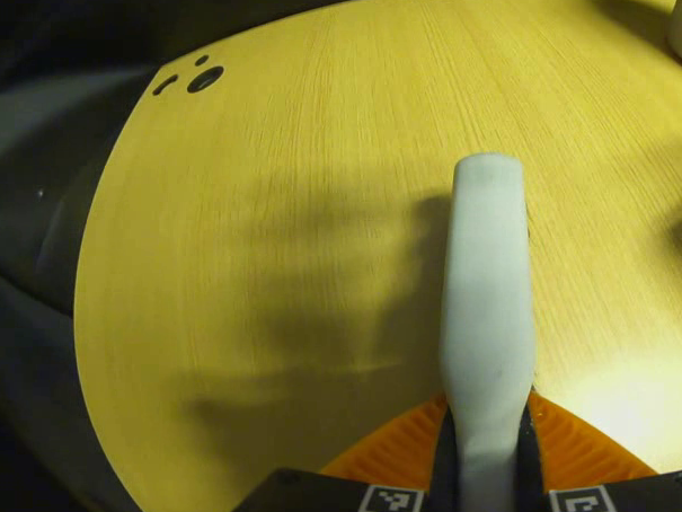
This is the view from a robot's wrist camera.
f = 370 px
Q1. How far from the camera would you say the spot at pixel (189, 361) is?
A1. 22 cm.

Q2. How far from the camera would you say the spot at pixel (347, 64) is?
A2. 28 cm.

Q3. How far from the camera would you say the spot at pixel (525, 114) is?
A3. 20 cm.

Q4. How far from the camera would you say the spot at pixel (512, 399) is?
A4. 9 cm.

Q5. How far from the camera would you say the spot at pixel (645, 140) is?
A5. 17 cm.

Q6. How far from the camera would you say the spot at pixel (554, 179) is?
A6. 18 cm.

